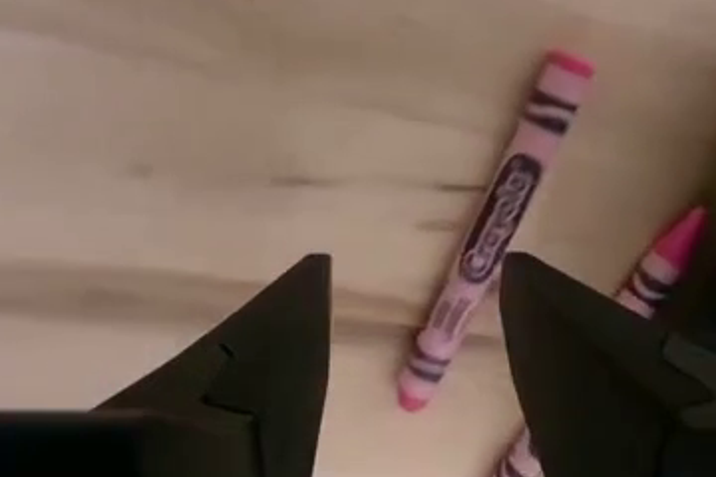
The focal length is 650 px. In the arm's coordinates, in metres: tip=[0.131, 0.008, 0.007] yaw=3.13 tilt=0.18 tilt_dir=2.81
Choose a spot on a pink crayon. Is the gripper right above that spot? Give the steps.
Pink crayon: pixel (496, 225)
Going straight down, the gripper lands at: (397, 217)
Offset right in the image ~ 0.020 m
Offset up in the image ~ -0.002 m
Image right, in the arm's axes = (cos(yaw), sin(yaw)) = (cos(3.13), sin(3.13)) = (-1.000, 0.012)
Image up, in the arm's axes = (-sin(yaw), cos(yaw)) = (-0.012, -1.000)
Move = offset right * image right + offset up * image up = 0.020 * (-1.000, 0.012) + (-0.002) * (-0.012, -1.000) = (-0.020, 0.002) m
Target = tip + move = (0.131, 0.008) + (-0.020, 0.002) = (0.111, 0.010) m
Distance to move = sqrt((-0.020)**2 + 0.002**2) = 0.02010 m
Lined up (within 0.02 m)? 0.02010 >= 0.02, so no
